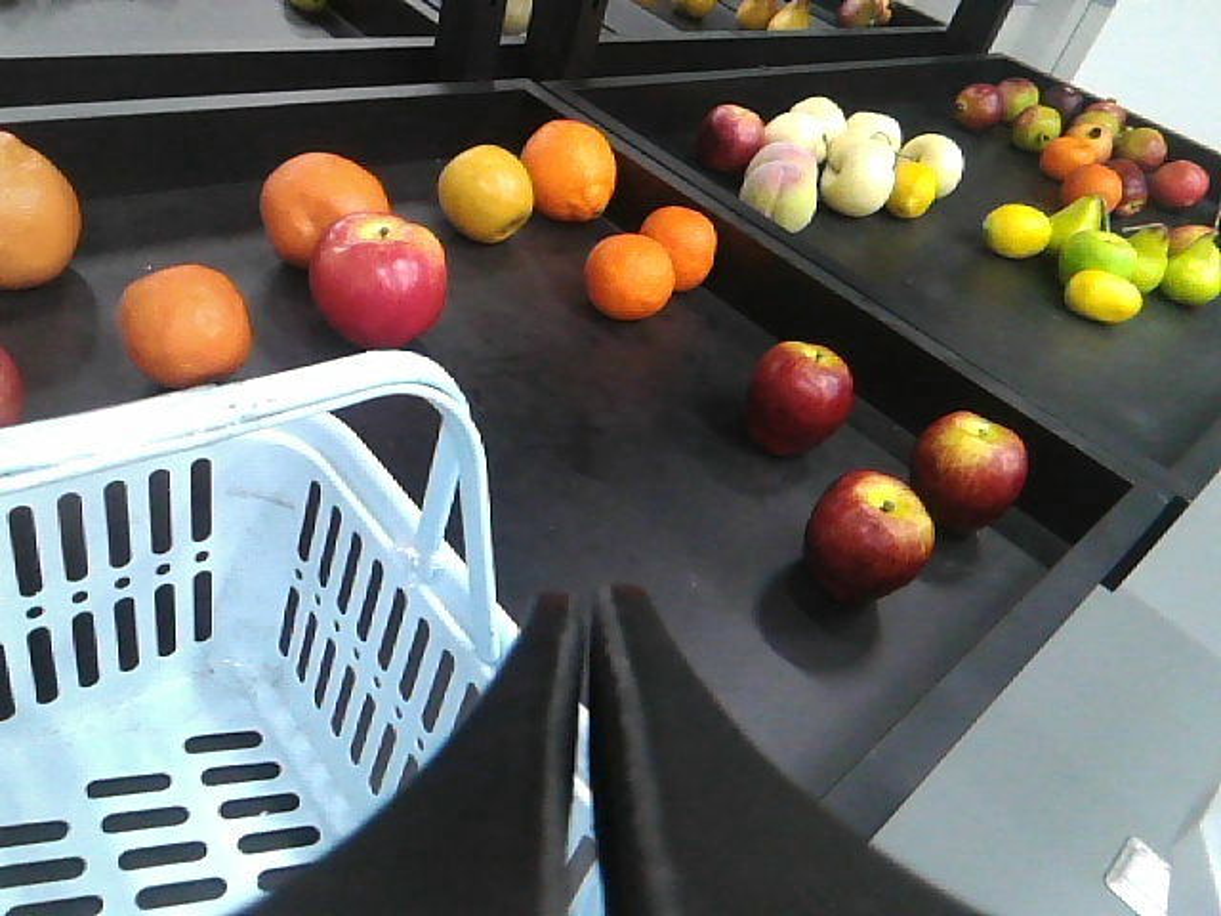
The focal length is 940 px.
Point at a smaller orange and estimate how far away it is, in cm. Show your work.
Position in the image: (630, 271)
Opposite edges: (584, 276), (674, 276)
Span in the image = 674 − 584 = 90 px
Real span ≈ 7.4 cm
Distance = focal length × real span ÷ span in the image = 940 × 7.4 ÷ 90 = 77.3 cm
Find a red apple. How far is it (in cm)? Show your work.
Position in the image: (378, 277)
Opposite edges: (310, 280), (445, 280)
Span in the image = 445 − 310 = 135 px
Real span ≈ 9.2 cm
Distance = focal length × real span ÷ span in the image = 940 × 9.2 ÷ 135 = 64.1 cm
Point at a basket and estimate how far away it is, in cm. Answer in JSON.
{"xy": [248, 630], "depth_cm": 44.9}
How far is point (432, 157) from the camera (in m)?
0.953
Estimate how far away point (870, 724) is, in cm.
54.1
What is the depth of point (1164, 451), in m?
0.864
